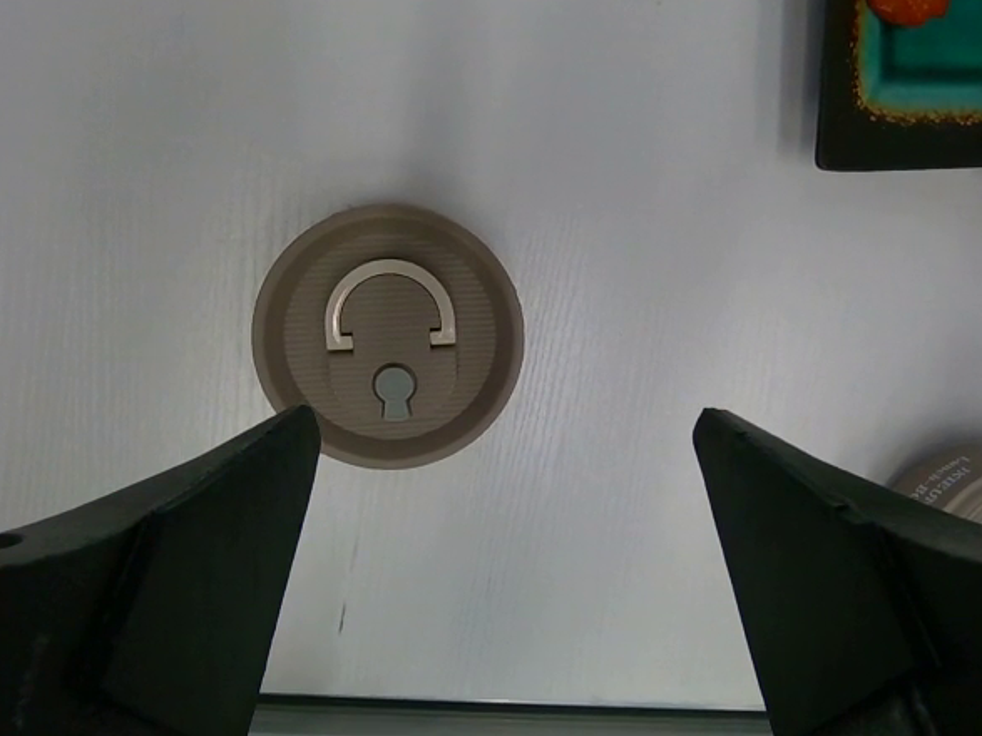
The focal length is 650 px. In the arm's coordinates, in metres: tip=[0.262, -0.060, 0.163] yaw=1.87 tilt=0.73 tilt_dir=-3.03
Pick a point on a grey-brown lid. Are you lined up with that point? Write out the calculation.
Grey-brown lid: pixel (388, 337)
Going straight down, the gripper lands at: (460, 338)
Gap right in the picture ≈ -0.031 m
Gap up in the picture ≈ 0.001 m
Picture right, in the arm's axes = (cos(yaw), sin(yaw)) = (cos(1.87), sin(1.87)) = (-0.295, 0.956)
Picture up, in the arm's axes = (-sin(yaw), cos(yaw)) = (-0.956, -0.295)
Move = gap right · picture right + gap up · picture up = -0.031 · (-0.295, 0.956) + 0.001 · (-0.956, -0.295) = (0.008, -0.030) m
Goal = tip + move = (0.262, -0.060) + (0.008, -0.030) = (0.270, -0.090) m
Distance to move = √(0.008² + (-0.030)²) = 0.031 m
Lined up (within 0.02 m)? 0.031 ≥ 0.02, so no
